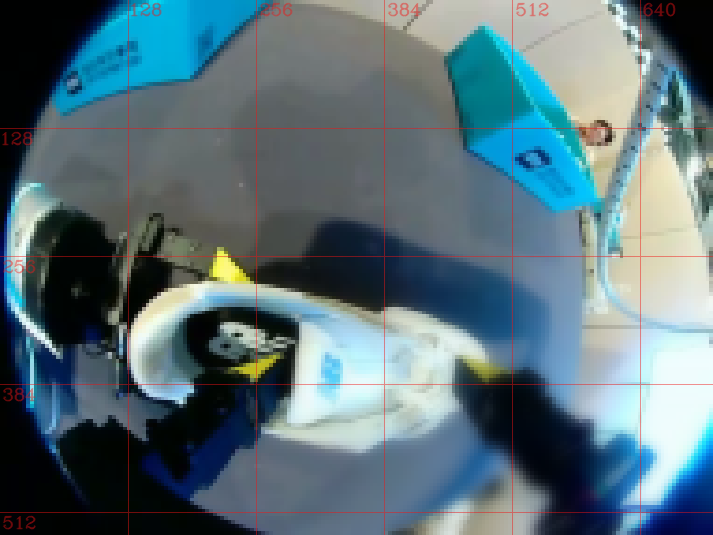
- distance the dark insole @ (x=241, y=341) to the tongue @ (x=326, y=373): 8 centimeters.
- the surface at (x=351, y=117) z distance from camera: 23 centimeters.
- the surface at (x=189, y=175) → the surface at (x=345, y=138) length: 17 centimeters.
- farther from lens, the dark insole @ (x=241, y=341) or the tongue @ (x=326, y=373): The dark insole.
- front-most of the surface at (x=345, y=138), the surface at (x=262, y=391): The surface at (x=262, y=391).
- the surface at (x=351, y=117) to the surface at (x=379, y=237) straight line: 15 centimeters.
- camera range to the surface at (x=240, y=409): 6 centimeters.
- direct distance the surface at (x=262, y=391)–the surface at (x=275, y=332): 7 centimeters.
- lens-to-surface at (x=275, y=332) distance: 15 centimeters.
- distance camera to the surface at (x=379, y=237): 23 centimeters.
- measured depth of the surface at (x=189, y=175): 16 centimeters.
